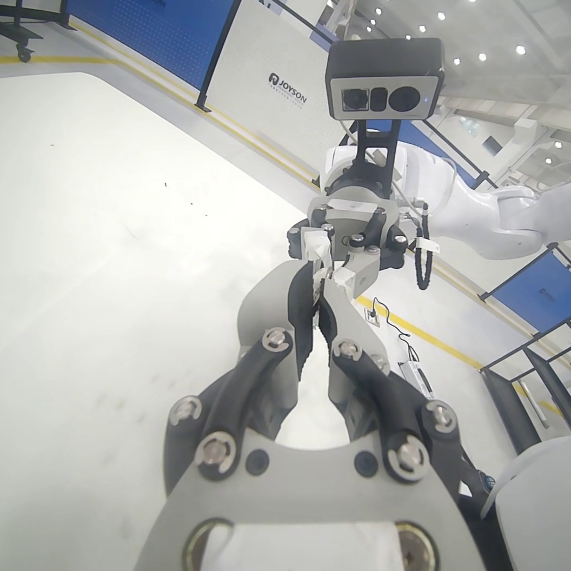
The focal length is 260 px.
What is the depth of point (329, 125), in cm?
258.0
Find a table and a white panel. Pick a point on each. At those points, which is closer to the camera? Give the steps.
Table: pixel (83, 216), depth ≈ 25.8 cm
White panel: pixel (287, 92), depth ≈ 240.6 cm
Comparison: 25.8 < 240.6
Closer: table
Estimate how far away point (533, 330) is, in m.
3.783
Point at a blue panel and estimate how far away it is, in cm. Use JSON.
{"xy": [543, 293], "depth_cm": 353.7}
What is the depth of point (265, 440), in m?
0.065
